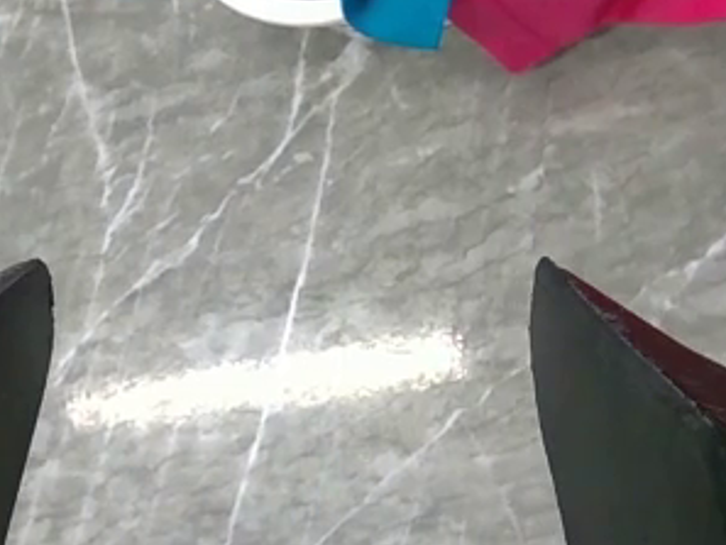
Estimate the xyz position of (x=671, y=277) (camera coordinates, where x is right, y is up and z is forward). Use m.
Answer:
(0.120, -0.001, 0.383)

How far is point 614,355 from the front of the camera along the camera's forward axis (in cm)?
11.0

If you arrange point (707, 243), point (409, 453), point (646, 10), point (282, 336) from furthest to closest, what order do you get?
point (282, 336)
point (409, 453)
point (707, 243)
point (646, 10)

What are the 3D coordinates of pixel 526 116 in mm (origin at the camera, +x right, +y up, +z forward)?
(70, 67, 411)

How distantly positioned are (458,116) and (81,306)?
20.5cm

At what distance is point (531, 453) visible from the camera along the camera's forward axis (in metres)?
0.391

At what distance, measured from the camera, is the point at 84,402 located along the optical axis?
46.1 centimetres

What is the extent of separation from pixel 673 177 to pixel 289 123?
0.173 meters

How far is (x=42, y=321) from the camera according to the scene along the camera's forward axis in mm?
147

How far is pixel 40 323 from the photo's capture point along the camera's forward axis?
14.5 cm

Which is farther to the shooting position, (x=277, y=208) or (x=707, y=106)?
(x=277, y=208)

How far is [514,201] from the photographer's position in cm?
40.8

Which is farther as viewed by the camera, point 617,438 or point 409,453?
point 409,453

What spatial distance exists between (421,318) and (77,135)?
0.208m

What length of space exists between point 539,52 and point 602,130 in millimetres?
42

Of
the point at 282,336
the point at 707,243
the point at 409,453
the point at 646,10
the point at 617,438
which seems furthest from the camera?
the point at 282,336

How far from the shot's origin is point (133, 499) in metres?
0.445

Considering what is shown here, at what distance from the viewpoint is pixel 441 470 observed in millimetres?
402

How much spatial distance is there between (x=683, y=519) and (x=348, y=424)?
1.090ft

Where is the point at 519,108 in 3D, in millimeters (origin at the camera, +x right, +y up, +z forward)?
(67, 71, 413)

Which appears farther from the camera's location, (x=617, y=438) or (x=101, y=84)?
(x=101, y=84)

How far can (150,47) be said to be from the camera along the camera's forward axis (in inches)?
18.93

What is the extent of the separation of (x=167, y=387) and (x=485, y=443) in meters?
0.149
